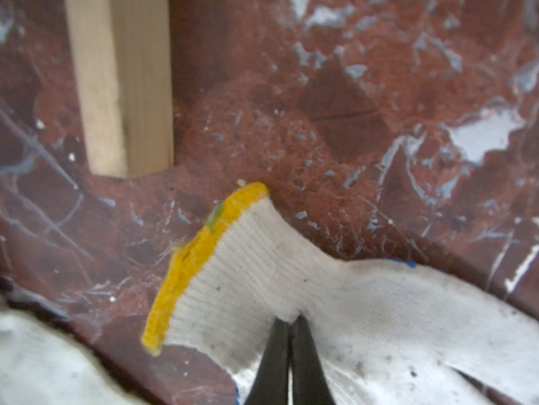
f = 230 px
(1) State whether the wooden rack at 118,87 appears left or right of the gripper.
Solution: left
